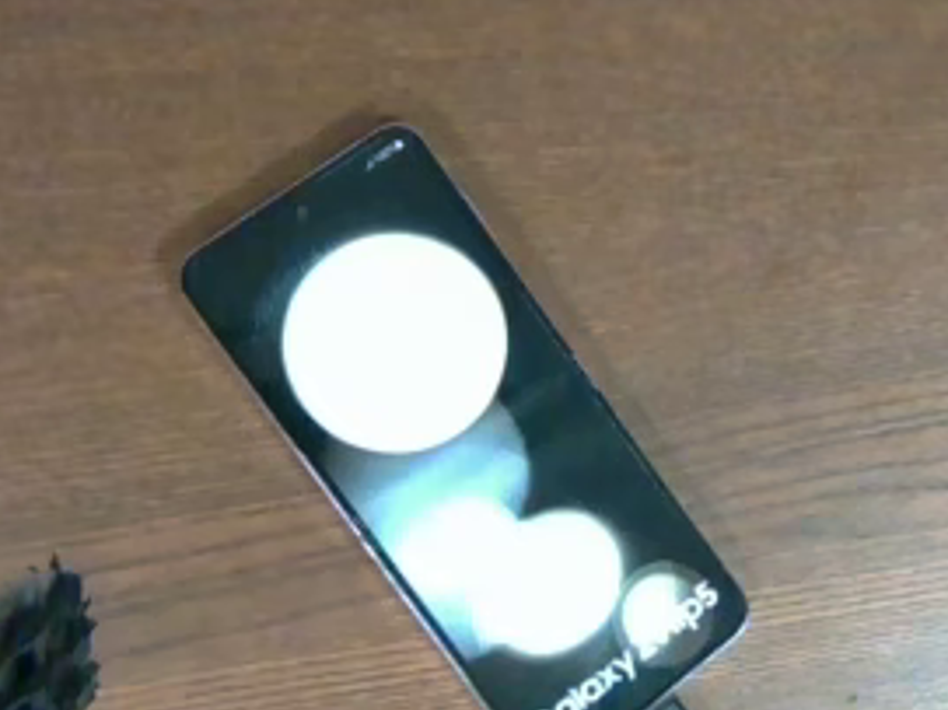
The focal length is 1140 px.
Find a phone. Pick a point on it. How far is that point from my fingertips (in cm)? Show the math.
Where the fingertips would meet: pixel (624, 656), depth ≈ 9.5 cm
Phone: pixel (460, 438), depth ≈ 29.2 cm
Ahead = object depth - fingertip depth = 29.2 - 9.5 = 19.7 cm
Right of the fingertips ≈ -4.4 cm
Down from the fingertips ≈ 1.4 cm
Straight-line distance = sqrt(ahead^2 + right^2 + down^2) = sqrt(19.7^2 + (-4.4)^2 + 1.4^2) = 20.2 cm
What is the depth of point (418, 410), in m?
0.29
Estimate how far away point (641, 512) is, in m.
0.30
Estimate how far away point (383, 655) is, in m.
0.29
